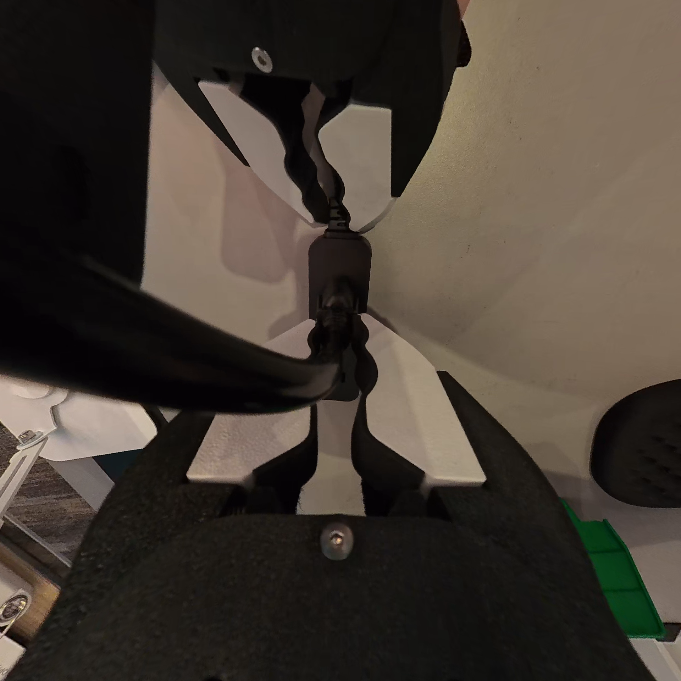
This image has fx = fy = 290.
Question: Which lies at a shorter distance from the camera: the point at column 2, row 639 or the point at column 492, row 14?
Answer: the point at column 492, row 14

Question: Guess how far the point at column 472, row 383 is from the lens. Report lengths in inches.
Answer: 9.0 inches

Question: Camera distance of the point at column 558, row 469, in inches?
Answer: 10.3 inches

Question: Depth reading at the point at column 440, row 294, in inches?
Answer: 7.9 inches

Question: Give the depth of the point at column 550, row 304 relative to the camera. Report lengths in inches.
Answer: 7.7 inches

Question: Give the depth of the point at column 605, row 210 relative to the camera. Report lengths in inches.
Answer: 6.6 inches

